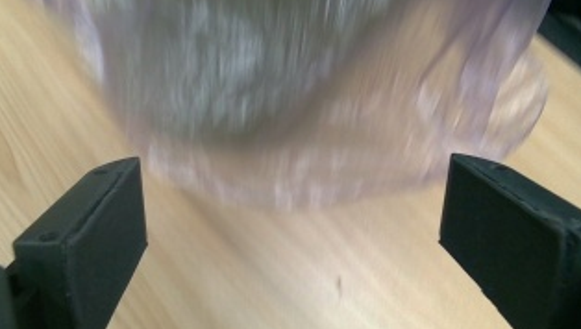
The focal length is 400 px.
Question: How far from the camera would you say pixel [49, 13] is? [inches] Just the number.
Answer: 9.9

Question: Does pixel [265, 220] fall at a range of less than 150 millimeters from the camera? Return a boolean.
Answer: False

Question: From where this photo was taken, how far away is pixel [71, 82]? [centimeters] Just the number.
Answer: 23.5

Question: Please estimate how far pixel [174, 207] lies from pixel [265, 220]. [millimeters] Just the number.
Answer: 53

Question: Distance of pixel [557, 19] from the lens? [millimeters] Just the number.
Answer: 1874

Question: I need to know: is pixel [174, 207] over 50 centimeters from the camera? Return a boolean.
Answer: False

